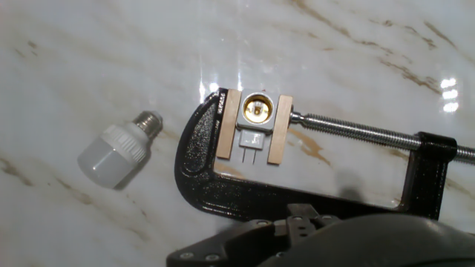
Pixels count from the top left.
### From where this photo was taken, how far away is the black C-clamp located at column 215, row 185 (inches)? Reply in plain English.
The z-distance from the camera to the black C-clamp located at column 215, row 185 is 14.4 in.

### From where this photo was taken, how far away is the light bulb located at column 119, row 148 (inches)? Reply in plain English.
The z-distance from the camera to the light bulb located at column 119, row 148 is 13.1 in.

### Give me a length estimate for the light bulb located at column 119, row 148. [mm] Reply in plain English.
The length of the light bulb located at column 119, row 148 is about 97 mm.

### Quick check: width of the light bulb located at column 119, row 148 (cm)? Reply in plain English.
The light bulb located at column 119, row 148 is roughly 4.6 cm across.

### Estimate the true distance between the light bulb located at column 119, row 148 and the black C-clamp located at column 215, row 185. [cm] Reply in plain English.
Straight-line distance, the light bulb located at column 119, row 148 to the black C-clamp located at column 215, row 185: 10.7 cm.

